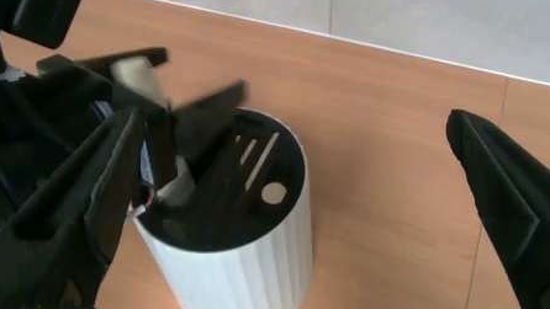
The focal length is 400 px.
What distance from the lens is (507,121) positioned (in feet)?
2.07

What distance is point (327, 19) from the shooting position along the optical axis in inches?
29.25

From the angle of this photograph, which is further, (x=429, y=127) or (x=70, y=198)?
(x=429, y=127)

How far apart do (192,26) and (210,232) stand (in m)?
0.63

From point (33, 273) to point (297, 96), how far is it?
0.64 meters

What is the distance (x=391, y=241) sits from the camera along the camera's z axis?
0.52 m

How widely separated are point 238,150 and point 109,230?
0.26m

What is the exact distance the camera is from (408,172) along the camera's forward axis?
58.3 cm

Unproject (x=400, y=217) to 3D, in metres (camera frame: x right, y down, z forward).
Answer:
(0.164, 0.082, 0.537)

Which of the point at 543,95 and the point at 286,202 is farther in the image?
the point at 543,95

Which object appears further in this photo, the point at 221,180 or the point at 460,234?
the point at 460,234

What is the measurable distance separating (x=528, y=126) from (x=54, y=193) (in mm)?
702

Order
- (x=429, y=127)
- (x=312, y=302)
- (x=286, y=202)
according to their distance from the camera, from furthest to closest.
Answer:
(x=429, y=127) → (x=312, y=302) → (x=286, y=202)

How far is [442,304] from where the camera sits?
1.520ft

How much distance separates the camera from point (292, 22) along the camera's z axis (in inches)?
30.89

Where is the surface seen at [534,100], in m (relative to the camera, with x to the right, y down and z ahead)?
(0.426, -0.089, 0.660)

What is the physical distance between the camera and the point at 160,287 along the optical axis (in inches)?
19.26

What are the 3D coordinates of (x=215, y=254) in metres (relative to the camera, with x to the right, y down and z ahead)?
(-0.044, 0.073, 0.301)

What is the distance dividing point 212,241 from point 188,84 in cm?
49.2

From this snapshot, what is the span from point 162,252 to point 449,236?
366 mm

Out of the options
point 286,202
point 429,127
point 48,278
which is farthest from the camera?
point 429,127

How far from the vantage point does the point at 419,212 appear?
1.772 feet

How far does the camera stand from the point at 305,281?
1.429ft
